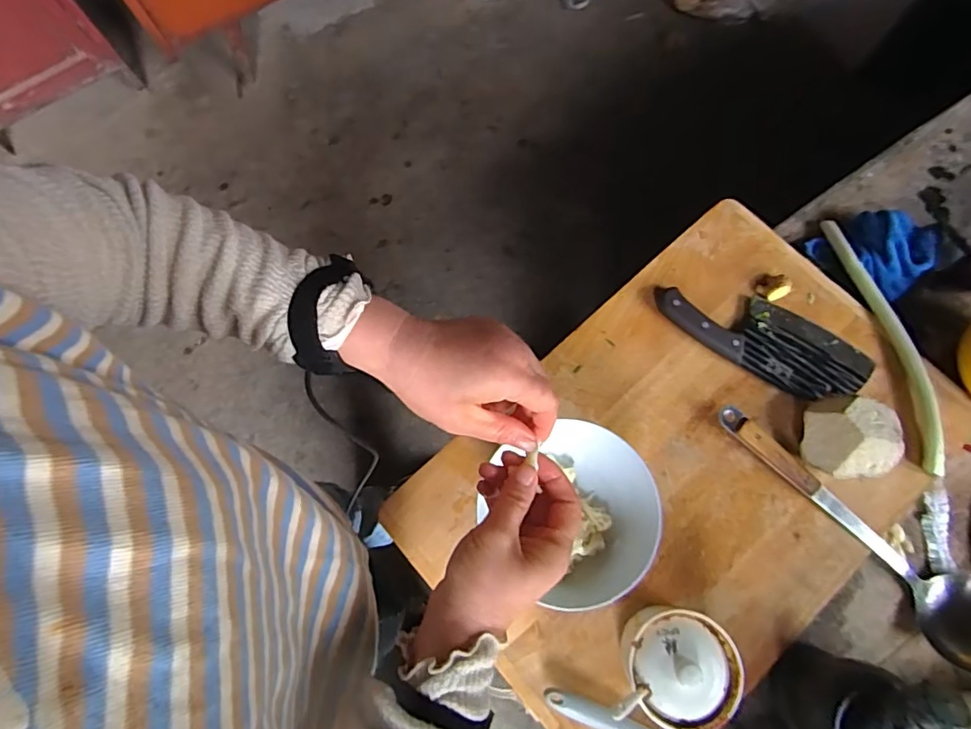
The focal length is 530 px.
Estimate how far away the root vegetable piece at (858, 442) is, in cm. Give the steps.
Edges: (799, 444), (905, 444)
Physical size across the view ≈ 11.2 cm
Apparent size = 905 − 799 = 106 px
Depth = focal length × physical size / apparent size = 530 × 11.2 / 106 = 56.0 cm
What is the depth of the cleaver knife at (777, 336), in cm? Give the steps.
Edges: (654, 287), (856, 394)
Physical size across the view ≈ 26.6 cm
Apparent size = √((856 − 654)² + (394 − 287)²) = 229 px
Depth = focal length × physical size / apparent size = 530 × 26.6 / 229 = 61.6 cm
